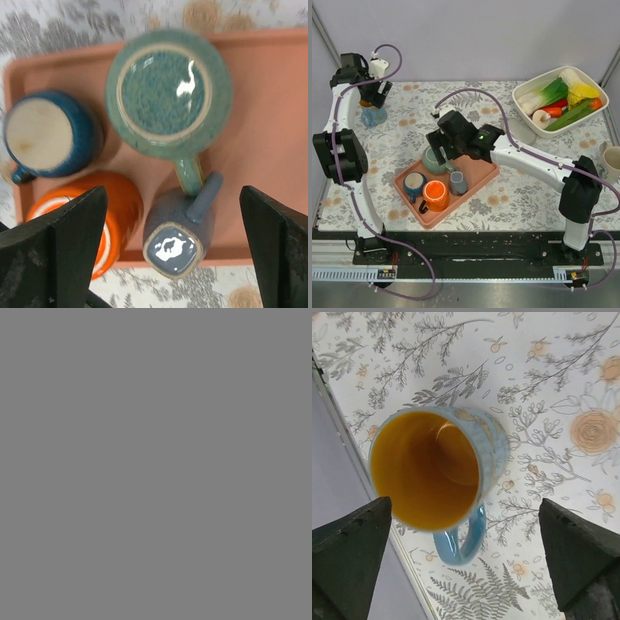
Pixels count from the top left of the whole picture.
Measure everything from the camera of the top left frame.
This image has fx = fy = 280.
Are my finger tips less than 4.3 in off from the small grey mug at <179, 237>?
yep
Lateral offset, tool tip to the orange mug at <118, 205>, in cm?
Approximately 4.7 cm left.
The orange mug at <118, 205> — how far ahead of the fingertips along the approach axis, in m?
Close to 0.037 m.
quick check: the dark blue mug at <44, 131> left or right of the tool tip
The dark blue mug at <44, 131>? left.
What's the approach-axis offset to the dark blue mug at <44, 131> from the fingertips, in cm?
The dark blue mug at <44, 131>: 9.0 cm.
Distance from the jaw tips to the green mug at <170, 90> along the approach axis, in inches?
About 3.5 in.
